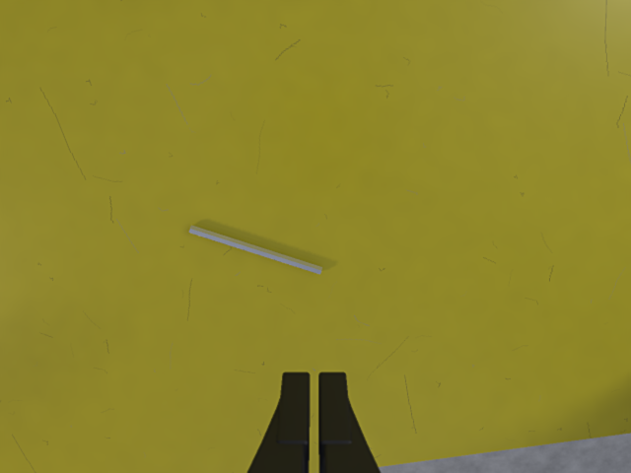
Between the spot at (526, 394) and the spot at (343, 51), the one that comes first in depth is the spot at (343, 51).
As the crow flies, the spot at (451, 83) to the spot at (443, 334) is 5.9 inches.
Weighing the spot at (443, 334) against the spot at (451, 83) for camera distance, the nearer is the spot at (451, 83).
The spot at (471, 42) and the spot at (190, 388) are 10.5 inches apart.
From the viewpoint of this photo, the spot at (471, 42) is 8.8 inches away.
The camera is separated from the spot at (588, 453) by 56.0 inches.
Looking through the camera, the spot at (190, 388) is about 12.1 inches away.
